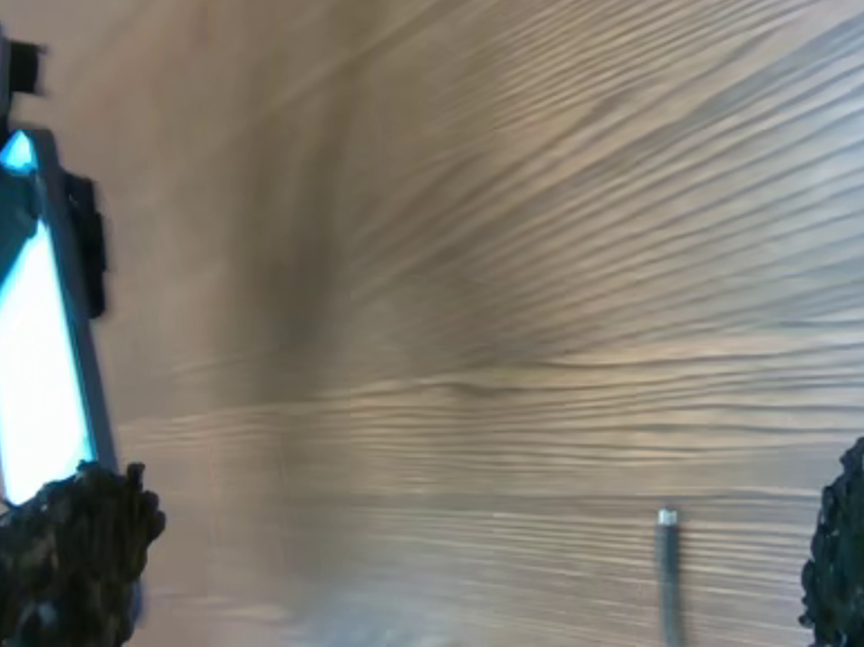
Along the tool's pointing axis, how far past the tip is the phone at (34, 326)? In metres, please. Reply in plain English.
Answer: Close to 0.127 meters.
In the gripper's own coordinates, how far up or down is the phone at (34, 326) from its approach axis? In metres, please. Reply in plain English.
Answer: It's 0.050 meters down.
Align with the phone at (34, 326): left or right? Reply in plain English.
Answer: Left, judging by the image.
